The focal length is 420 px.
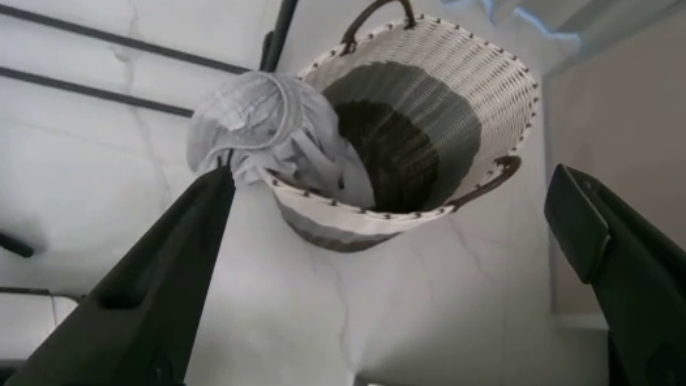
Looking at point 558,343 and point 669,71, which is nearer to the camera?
point 669,71

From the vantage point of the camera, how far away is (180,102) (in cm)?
100.5

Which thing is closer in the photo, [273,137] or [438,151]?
[273,137]

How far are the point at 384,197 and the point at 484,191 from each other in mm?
455

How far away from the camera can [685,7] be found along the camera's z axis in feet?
3.307

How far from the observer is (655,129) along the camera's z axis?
1.009 m

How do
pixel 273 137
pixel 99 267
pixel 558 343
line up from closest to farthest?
pixel 273 137
pixel 99 267
pixel 558 343

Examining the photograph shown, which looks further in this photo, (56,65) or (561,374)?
(561,374)

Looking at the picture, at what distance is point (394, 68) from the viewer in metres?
0.856

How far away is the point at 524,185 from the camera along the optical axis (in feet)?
4.103

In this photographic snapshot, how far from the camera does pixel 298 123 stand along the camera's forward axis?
0.552 metres

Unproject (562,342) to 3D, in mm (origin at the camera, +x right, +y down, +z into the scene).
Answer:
(619, 421, 1156)

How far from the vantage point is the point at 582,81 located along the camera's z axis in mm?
1240

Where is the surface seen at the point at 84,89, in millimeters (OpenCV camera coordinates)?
(-574, -230, 946)

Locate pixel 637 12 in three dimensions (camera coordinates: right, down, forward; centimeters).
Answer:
(91.7, -56.4, 125.5)

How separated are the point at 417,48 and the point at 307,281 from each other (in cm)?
57.4

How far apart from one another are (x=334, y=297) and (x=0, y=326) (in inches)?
24.44

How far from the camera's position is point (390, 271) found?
42.06 inches

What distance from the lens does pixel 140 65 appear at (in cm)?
99.8

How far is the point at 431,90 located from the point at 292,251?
1.592 ft

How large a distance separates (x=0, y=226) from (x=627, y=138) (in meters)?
1.459

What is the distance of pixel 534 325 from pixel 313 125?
0.931m

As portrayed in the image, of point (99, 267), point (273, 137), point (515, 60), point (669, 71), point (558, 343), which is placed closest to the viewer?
point (273, 137)
